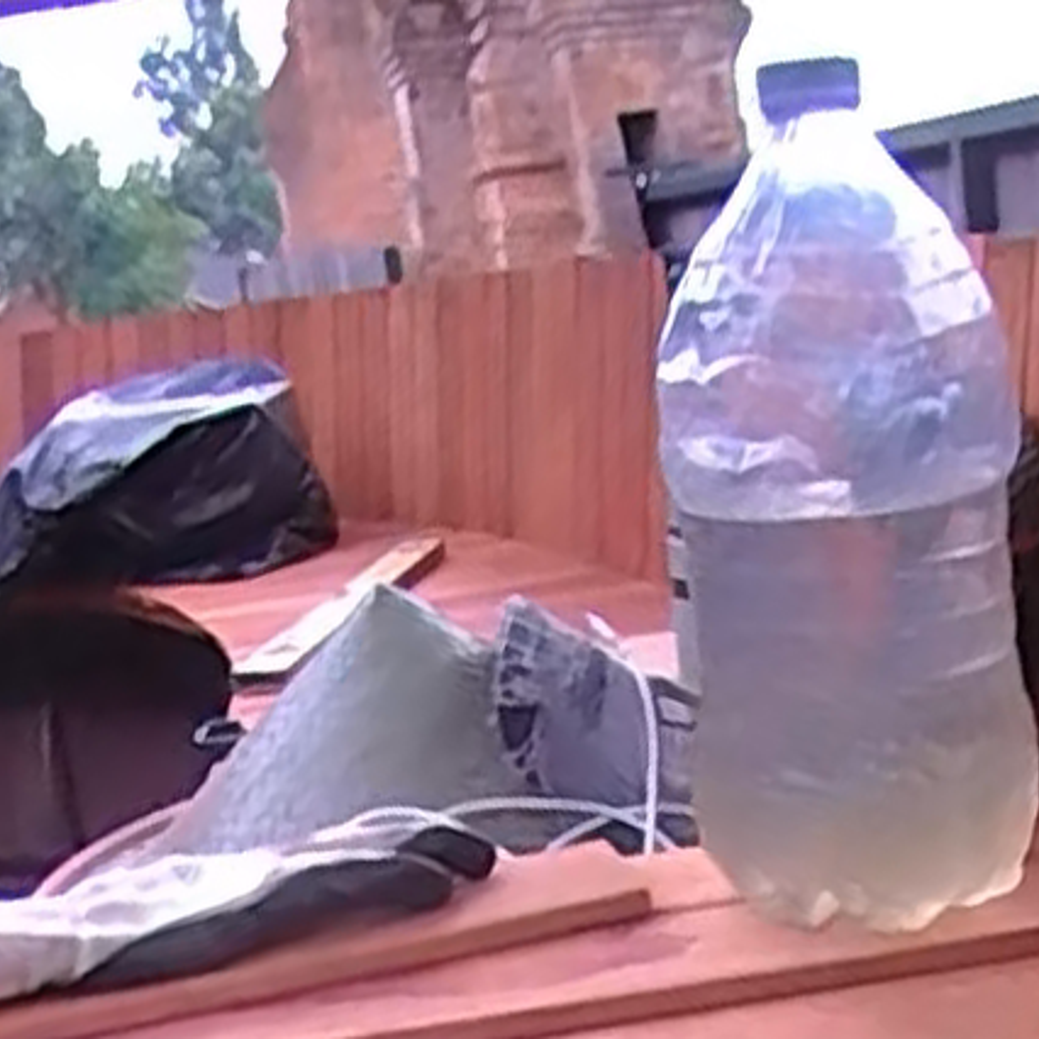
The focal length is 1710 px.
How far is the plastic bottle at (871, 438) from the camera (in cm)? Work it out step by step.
Edge pixels: (810, 60), (876, 932)
Physical span ≈ 31.4 cm
Span in pixels = sqrt((876 - 810)^2 + (932 - 60)^2) = 874 px
Distance = focal length * physical span / span in pixels = 1710 * 31.4 / 874 = 61.4 cm
